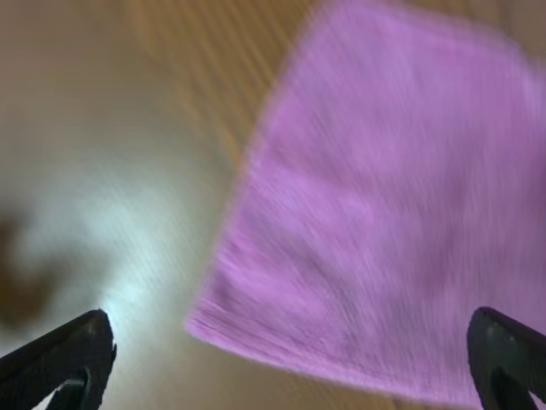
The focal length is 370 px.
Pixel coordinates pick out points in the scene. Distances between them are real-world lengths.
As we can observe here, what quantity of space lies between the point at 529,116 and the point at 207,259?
24.8 cm

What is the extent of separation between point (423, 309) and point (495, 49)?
0.189m

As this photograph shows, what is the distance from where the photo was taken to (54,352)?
0.074m

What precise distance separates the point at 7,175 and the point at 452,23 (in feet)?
1.120

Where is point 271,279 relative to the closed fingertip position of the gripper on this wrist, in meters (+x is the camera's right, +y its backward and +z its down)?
(-0.004, -0.166, 0.018)

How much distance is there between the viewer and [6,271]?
0.904ft

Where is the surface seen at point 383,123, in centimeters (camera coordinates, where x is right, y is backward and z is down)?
(7.9, -25.7, -5.7)

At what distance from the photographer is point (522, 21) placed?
251mm

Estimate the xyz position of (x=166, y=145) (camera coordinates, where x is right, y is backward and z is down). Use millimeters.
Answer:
(-76, -268, -43)

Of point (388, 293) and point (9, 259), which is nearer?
point (388, 293)

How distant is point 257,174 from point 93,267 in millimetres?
136

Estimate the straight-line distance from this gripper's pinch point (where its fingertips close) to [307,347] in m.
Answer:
0.178

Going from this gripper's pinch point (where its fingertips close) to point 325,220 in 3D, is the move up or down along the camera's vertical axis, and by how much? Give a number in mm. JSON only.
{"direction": "up", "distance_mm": 24}

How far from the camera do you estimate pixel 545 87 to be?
25.0 cm

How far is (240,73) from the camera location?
0.265 meters

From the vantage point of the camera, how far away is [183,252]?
266 mm

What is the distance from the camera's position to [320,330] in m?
0.258

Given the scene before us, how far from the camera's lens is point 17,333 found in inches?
10.80

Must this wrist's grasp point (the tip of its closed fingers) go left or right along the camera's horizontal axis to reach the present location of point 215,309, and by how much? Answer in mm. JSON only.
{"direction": "left", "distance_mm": 43}

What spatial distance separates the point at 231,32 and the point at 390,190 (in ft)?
0.528

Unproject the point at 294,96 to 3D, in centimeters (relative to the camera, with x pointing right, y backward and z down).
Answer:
(1.5, -26.2, -7.7)

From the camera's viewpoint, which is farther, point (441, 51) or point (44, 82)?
point (44, 82)

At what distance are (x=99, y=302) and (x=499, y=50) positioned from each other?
33.7cm

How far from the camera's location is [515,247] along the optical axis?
0.249 meters
